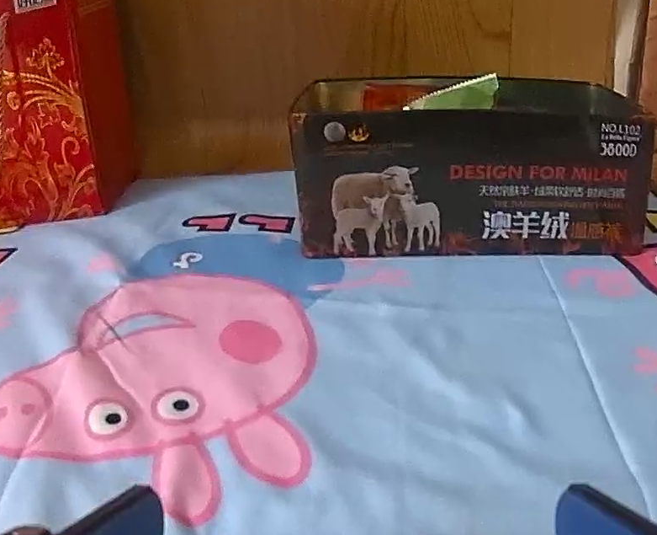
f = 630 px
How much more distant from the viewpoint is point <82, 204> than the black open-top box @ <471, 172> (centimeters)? 13.2cm
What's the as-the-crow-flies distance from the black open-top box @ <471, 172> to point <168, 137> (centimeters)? 31.3cm
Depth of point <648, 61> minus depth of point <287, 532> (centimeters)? 28.2cm
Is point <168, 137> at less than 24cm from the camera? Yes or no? no
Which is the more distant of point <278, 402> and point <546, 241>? point <546, 241>
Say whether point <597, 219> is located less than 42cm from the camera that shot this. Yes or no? yes
